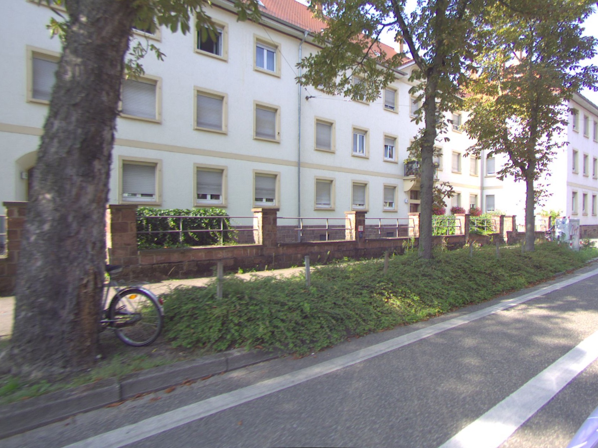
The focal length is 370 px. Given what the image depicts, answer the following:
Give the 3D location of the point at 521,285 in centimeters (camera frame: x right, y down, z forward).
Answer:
(504, 133, 819)

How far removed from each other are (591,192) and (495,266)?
27818mm

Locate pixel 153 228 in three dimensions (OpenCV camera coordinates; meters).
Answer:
(-3.42, 0.09, 8.89)

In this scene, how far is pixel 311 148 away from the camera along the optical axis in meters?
18.8

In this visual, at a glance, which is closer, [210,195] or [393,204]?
[210,195]

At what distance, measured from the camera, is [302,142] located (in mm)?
18417

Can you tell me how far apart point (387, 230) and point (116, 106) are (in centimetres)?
1996

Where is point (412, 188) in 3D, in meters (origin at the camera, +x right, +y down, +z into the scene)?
(7.51, -2.29, 24.24)

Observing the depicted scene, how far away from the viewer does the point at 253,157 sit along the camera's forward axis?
54.9ft

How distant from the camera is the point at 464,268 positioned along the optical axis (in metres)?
7.65

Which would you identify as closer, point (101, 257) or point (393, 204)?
point (101, 257)

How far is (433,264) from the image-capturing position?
713 cm

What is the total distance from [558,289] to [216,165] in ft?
41.2

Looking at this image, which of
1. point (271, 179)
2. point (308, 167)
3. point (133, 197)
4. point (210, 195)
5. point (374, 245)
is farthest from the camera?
point (308, 167)

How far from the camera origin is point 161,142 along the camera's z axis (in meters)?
14.3

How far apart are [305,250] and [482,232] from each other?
35.1 ft

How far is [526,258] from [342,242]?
17.0ft

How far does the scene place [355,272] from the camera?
21.8 feet

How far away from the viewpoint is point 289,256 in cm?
1052

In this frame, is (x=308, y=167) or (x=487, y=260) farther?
(x=308, y=167)

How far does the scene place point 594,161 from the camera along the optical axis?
95.5ft

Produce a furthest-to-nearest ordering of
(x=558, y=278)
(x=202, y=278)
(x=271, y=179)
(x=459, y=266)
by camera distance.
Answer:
(x=271, y=179) → (x=558, y=278) → (x=202, y=278) → (x=459, y=266)

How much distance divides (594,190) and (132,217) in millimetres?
34854
